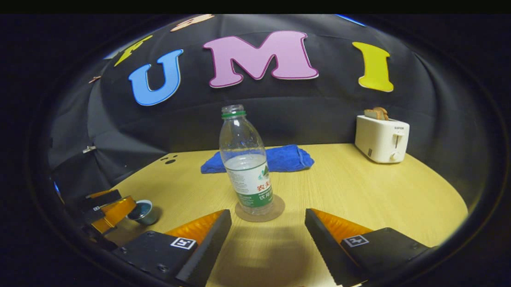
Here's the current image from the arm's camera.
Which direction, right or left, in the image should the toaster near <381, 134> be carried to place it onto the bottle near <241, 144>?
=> left
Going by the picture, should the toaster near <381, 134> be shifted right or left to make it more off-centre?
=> right
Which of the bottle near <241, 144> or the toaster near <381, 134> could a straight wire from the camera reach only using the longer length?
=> the toaster
